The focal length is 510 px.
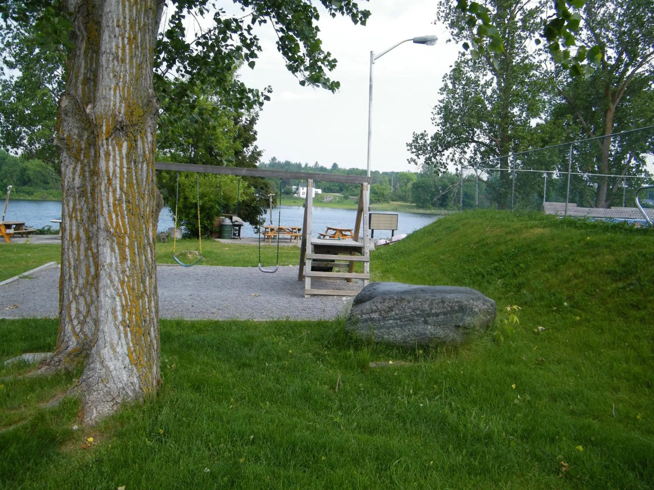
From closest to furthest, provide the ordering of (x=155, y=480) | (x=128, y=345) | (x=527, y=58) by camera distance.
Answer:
(x=155, y=480) → (x=128, y=345) → (x=527, y=58)

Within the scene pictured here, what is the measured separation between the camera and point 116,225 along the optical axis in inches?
138

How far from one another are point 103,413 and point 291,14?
534 cm

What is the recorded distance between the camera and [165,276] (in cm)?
1118

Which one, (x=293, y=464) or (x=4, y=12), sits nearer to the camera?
(x=293, y=464)

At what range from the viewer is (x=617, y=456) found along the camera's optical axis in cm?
321

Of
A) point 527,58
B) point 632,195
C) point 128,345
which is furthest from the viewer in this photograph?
point 527,58

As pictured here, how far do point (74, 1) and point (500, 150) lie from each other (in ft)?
72.6

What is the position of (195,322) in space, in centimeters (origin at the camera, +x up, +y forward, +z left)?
(-99, 652, 168)

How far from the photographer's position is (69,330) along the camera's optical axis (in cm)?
445

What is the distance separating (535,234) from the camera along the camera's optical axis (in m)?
9.50

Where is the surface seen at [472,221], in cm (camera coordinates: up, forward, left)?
(60, 1328, -378)

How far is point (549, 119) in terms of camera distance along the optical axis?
26.3 meters

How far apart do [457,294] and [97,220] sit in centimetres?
357

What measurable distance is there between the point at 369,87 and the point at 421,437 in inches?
757

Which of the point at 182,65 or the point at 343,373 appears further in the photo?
the point at 182,65

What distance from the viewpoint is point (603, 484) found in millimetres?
2930

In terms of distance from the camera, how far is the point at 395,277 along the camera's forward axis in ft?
35.6

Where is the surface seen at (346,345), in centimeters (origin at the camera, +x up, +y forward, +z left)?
(-105, 530, -20)

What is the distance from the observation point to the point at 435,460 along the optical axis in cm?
313

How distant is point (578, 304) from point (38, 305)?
7.55 m

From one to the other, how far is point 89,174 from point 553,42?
382 centimetres
